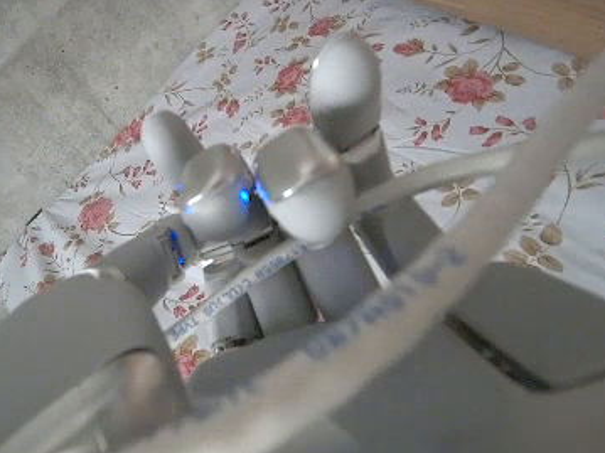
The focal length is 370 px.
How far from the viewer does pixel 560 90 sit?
21.67 inches

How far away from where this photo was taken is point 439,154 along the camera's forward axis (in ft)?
1.792

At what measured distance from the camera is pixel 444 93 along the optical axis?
1.951 ft

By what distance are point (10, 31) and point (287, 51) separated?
1.809 ft

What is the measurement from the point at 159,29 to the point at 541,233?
830mm

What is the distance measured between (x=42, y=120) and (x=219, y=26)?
0.459 meters

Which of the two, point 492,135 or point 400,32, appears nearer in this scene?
point 492,135

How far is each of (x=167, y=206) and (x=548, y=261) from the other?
520 millimetres

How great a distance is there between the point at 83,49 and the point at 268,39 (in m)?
0.412

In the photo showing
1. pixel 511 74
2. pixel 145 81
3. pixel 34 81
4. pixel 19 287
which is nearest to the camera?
pixel 511 74

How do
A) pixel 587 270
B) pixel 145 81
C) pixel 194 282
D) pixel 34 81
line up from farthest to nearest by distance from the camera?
pixel 145 81, pixel 34 81, pixel 194 282, pixel 587 270

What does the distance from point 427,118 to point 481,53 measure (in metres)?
0.122

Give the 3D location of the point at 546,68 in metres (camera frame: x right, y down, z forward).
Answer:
(0.302, -0.188, 0.570)

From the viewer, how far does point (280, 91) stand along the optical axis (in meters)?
0.694

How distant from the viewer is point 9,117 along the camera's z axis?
0.710 metres

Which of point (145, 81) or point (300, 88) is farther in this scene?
point (145, 81)

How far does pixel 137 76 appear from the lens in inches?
34.25

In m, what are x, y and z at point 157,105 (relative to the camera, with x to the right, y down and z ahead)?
(-0.325, -0.250, 0.790)

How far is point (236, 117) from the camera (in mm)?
696

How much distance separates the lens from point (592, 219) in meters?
0.462

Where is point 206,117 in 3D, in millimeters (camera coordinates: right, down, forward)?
(-193, -200, 722)

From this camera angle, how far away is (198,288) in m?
0.520
